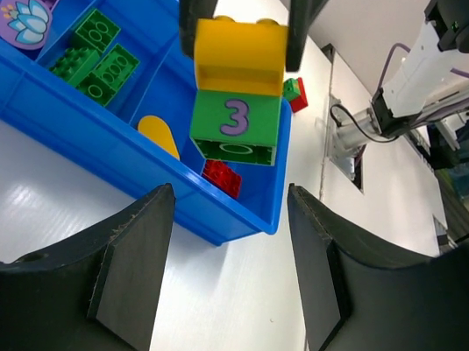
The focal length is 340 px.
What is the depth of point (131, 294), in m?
0.10
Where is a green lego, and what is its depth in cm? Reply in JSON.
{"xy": [73, 66], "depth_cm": 31.6}
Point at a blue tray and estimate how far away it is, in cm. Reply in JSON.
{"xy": [10, 85], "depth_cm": 24.6}
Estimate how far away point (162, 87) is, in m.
0.42
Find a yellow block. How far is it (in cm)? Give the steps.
Position in the image: (238, 57)
Edge pixels: (195, 51), (284, 58)
Apparent size = √((284 - 195)² + (58 - 51)²) = 89 px
True size ≈ 3.0 cm
Distance = focal length · true size / apparent size = 340 · 3.0 / 89 = 11.5 cm
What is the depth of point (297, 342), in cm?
42.2
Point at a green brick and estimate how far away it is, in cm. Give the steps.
Position in the image: (252, 146)
Edge pixels: (192, 122), (278, 131)
Apparent size = √((278 - 192)² + (131 - 122)²) = 86 px
True size ≈ 3.1 cm
Distance = focal length · true size / apparent size = 340 · 3.1 / 86 = 12.3 cm
